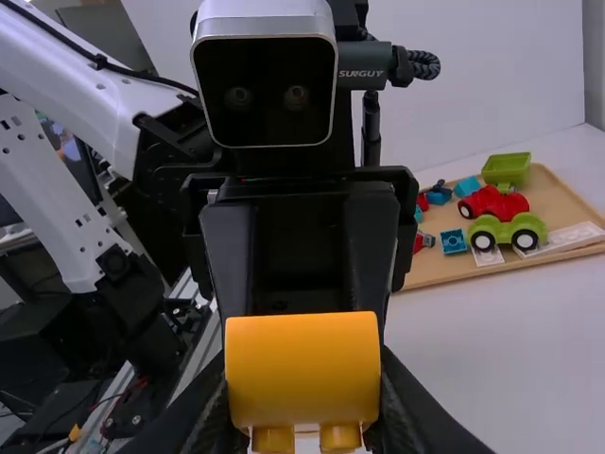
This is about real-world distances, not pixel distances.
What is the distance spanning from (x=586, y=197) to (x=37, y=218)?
681mm

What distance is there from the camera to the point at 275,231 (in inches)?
5.84

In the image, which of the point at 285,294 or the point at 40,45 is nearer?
the point at 285,294

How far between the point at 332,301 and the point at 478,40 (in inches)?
27.65

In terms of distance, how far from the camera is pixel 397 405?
0.07 m

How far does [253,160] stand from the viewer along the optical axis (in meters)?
0.16

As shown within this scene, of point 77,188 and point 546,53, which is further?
point 546,53

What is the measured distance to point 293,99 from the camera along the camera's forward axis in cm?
11.9

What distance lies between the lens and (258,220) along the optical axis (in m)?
0.14

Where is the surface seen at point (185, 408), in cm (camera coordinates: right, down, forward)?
(-2.0, 3.1, 6.4)

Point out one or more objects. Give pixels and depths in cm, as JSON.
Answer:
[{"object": "red car", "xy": [493, 202], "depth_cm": 54.1}, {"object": "green car", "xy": [509, 235], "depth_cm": 46.6}, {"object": "wooden tray", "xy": [445, 269], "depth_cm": 49.6}]

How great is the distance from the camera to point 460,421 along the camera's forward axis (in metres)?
0.33

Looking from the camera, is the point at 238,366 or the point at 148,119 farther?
the point at 148,119

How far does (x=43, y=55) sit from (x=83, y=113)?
1.75 inches

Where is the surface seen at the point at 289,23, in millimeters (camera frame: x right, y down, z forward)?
(-4, -58, 103)

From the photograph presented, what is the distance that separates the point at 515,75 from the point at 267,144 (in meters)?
0.74

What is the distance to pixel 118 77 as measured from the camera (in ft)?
0.85

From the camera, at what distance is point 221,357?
0.276 feet
